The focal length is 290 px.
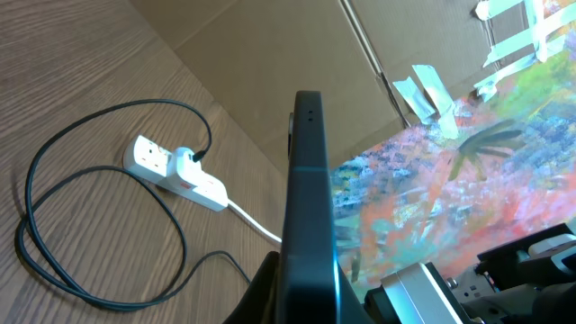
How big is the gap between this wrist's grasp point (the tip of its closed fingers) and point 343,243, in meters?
1.252

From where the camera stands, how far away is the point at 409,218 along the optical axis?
1234mm

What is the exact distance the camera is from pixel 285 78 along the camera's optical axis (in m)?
0.842

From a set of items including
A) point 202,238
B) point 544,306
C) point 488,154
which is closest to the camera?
point 544,306

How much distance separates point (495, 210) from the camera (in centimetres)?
125.7

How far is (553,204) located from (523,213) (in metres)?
0.130

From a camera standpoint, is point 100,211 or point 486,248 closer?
point 100,211

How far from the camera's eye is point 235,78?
2.725ft

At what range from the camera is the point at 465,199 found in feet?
3.955

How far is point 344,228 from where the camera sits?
4.032 feet

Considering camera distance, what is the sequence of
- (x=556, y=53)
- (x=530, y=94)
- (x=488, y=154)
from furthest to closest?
(x=488, y=154)
(x=530, y=94)
(x=556, y=53)

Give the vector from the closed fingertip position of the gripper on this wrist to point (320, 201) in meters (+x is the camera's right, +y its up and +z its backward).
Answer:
(0.009, 0.024, 0.021)

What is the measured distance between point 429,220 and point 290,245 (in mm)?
1359

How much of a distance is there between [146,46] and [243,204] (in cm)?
42.1

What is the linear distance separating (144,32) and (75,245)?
1.821 feet

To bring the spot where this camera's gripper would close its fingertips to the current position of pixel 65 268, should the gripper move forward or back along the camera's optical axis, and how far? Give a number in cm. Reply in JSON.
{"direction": "forward", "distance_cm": 19.3}

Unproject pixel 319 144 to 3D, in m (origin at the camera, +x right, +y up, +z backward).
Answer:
(0.009, 0.006, -0.092)

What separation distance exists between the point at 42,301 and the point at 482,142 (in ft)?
4.044

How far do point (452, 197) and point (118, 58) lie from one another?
48.41 inches

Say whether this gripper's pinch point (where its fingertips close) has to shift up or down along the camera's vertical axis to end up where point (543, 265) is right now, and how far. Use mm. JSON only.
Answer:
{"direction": "down", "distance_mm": 44}

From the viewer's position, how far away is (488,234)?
1.341 m

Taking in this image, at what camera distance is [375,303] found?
185 millimetres

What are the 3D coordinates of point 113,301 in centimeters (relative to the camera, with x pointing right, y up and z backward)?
(-18.4, -14.6, -30.5)

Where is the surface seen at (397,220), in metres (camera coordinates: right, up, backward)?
(0.458, -0.242, -1.234)

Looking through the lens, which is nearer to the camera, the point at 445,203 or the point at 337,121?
the point at 337,121

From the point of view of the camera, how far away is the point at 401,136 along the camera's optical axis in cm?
100.7

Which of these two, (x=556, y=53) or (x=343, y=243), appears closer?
(x=556, y=53)
